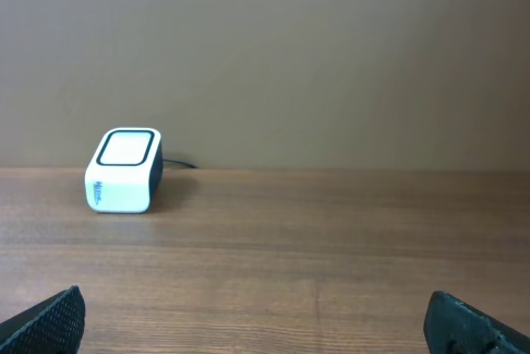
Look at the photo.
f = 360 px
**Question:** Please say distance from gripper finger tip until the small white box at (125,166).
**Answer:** 435 mm

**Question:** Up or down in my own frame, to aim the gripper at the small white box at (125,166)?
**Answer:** down

